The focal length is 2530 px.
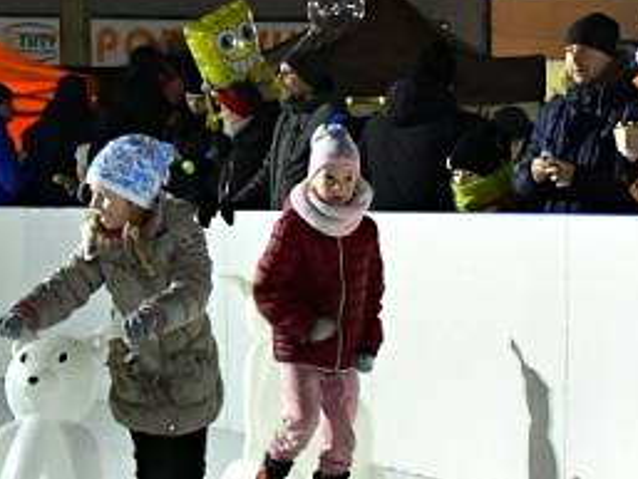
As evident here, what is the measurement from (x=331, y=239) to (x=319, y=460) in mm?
884

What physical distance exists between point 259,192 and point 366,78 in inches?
313

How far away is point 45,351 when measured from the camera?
721cm

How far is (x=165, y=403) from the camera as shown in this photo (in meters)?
7.67

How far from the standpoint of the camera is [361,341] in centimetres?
922

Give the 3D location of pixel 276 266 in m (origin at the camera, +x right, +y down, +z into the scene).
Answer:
(-0.15, 0.10, 9.10)

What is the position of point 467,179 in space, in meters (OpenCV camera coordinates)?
(0.65, -0.26, 11.21)

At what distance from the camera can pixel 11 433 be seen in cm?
738

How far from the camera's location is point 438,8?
1812 inches

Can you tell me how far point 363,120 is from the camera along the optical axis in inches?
523

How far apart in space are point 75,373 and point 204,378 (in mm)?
622

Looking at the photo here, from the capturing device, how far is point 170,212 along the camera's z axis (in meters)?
7.68

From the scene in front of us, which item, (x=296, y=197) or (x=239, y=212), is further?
(x=239, y=212)

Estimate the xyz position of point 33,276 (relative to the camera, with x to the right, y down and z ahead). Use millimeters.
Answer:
(-1847, 243, 16294)

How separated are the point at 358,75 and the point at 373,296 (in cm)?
1166

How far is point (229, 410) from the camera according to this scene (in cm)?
1381

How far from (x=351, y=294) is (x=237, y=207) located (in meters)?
4.13

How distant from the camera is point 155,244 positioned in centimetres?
764

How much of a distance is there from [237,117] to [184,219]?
5.27 metres
